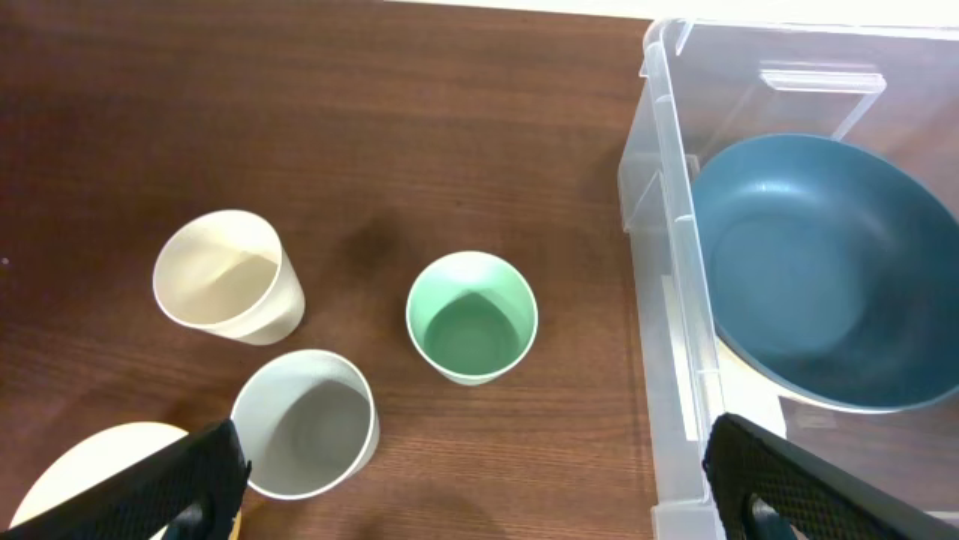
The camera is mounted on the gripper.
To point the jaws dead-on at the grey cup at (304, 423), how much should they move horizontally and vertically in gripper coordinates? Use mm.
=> 121 mm left and 171 mm down.
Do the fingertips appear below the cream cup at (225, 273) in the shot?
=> Yes.
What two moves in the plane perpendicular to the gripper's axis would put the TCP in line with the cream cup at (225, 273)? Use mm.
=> 175 mm left and 75 mm down.
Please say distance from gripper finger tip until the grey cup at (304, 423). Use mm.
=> About 279 mm.
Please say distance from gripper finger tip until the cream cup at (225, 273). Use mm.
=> About 296 mm.
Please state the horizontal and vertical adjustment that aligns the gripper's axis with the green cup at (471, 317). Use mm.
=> 6 mm left and 115 mm down.
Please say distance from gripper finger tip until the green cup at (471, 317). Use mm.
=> About 263 mm.
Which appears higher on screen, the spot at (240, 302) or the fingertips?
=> The spot at (240, 302).
